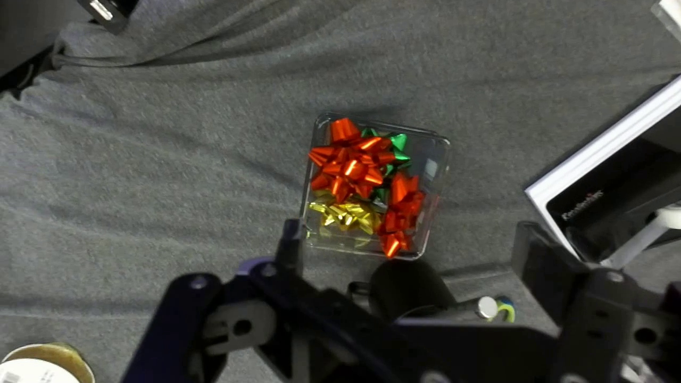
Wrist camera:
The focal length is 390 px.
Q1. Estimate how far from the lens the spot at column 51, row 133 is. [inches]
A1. Roughly 13.8 inches.

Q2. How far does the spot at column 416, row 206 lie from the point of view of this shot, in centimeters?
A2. Roughly 28.5 centimeters.

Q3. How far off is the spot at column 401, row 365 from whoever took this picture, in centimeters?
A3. Roughly 7.1 centimeters.

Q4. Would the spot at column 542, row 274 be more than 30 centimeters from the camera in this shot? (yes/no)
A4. No.

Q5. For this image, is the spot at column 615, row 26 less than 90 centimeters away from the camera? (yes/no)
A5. Yes.

